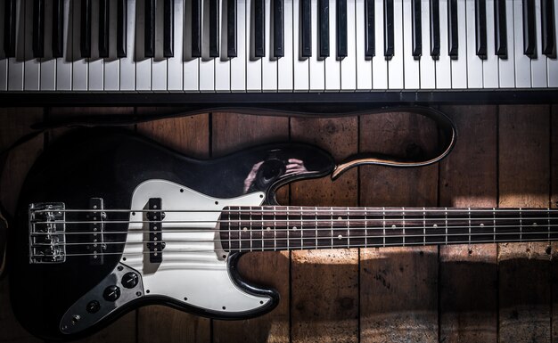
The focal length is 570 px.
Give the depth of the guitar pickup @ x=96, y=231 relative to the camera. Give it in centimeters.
I'd estimate 83 cm.
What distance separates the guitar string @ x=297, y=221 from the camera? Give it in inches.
It's about 34 in away.
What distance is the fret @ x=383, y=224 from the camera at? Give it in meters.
It's 0.85 m away.
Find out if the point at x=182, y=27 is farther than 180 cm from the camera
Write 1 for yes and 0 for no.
0
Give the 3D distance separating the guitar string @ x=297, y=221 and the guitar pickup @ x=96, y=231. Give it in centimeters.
Looks like 29 cm.
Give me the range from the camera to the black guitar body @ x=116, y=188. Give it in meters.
It's roughly 0.84 m from the lens.
